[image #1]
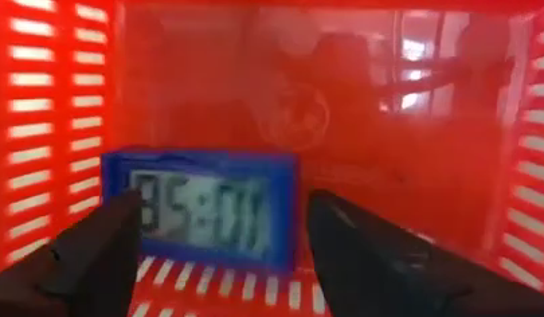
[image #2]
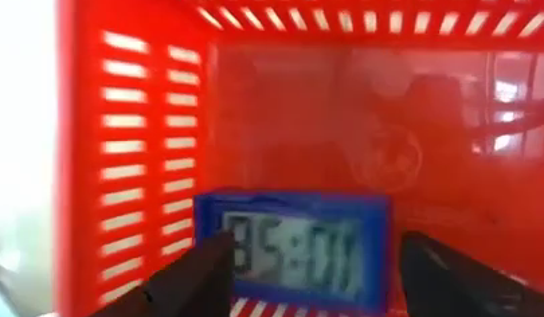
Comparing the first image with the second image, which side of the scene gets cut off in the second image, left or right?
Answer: Right
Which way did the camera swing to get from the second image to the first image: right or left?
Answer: Right
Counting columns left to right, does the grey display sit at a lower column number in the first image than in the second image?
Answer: Yes
